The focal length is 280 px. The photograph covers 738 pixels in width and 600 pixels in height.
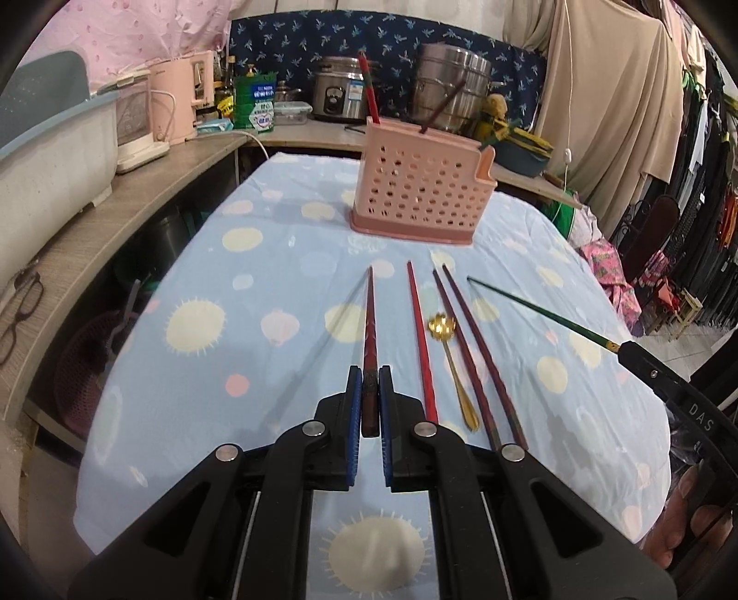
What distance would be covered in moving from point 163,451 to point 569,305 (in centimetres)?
49.1

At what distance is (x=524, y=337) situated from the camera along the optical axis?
0.28m

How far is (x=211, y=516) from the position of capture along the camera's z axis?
0.04m

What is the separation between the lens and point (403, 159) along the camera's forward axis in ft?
0.98

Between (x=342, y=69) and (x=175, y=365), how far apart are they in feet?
3.25

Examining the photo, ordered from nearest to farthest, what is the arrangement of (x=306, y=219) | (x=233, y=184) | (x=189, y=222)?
1. (x=306, y=219)
2. (x=189, y=222)
3. (x=233, y=184)

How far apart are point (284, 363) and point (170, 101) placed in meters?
0.68

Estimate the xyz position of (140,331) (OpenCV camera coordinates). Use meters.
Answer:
(-0.219, 0.031, 0.206)

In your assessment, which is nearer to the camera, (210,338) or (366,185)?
(210,338)

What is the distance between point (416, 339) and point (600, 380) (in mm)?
245

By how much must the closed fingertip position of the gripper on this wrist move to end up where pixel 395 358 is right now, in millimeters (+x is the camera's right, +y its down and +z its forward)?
(22, 16, 108)

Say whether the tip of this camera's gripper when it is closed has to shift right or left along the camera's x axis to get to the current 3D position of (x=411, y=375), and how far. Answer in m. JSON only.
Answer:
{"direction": "right", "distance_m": 0.035}

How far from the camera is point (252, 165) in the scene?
72.5 centimetres

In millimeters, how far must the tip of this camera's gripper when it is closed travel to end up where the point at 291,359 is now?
110

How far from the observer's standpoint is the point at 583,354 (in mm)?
276

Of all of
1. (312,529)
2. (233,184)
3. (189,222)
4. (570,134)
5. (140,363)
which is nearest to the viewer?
(312,529)

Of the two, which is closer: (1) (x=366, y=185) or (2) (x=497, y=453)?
(2) (x=497, y=453)

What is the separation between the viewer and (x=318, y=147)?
651 mm

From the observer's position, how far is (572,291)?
36.8 cm

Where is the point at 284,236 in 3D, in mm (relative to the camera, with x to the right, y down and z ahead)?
(-105, -78, 335)

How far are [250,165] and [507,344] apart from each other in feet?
2.64

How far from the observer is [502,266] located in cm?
37.3

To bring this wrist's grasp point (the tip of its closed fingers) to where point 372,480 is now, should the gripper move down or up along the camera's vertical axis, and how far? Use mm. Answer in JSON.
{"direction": "down", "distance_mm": 87}

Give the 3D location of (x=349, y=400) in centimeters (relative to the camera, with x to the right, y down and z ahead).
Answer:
(-0.7, 3.5, 9.3)

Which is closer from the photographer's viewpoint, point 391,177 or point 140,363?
point 140,363

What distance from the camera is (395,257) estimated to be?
1.119ft

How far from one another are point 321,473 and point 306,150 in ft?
2.49
